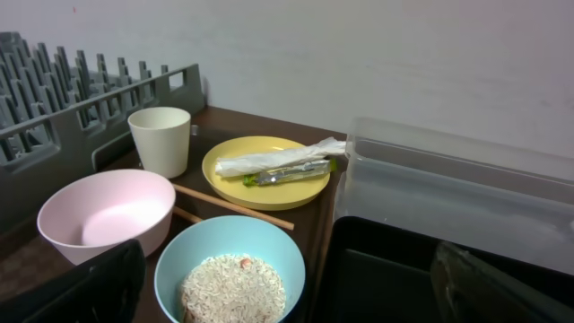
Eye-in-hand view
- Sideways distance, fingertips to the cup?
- Maybe 169 millimetres to the left.
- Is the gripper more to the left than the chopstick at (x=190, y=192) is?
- nope
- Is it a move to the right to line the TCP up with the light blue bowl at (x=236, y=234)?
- nope
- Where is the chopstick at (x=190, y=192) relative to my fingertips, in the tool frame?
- Measured from the fingertips in the gripper frame, the chopstick at (x=190, y=192) lies 126 millimetres to the left, 128 millimetres down and 261 millimetres forward.
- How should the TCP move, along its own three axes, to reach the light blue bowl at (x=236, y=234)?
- It's 49 millimetres to the left, 117 millimetres down and 161 millimetres forward in the gripper's frame.
